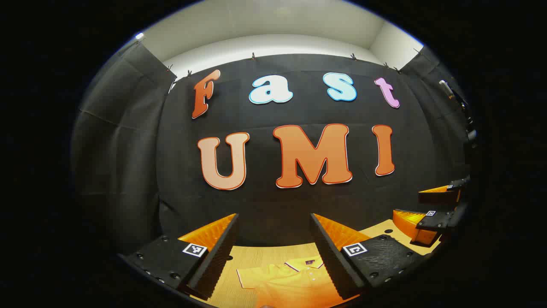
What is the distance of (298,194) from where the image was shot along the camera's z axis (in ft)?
1.810

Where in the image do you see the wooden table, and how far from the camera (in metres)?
(265, 254), 0.512 metres

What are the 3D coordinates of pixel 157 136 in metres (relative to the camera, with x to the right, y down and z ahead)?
(-0.700, -0.141, 0.599)

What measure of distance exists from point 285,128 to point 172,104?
745mm

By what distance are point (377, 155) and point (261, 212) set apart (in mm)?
634

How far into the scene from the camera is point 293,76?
0.589 m

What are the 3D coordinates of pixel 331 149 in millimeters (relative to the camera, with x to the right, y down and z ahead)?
(253, -37, 553)

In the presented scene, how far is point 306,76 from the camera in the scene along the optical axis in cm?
58.7

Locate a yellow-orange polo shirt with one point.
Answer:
(290, 280)

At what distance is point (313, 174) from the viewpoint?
0.551 metres

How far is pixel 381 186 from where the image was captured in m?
0.507

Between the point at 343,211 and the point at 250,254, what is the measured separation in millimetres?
518

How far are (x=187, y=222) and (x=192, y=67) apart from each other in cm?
123.2

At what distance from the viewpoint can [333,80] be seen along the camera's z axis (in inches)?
22.92

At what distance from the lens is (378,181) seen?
51.2 centimetres

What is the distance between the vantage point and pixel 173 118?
0.618 m
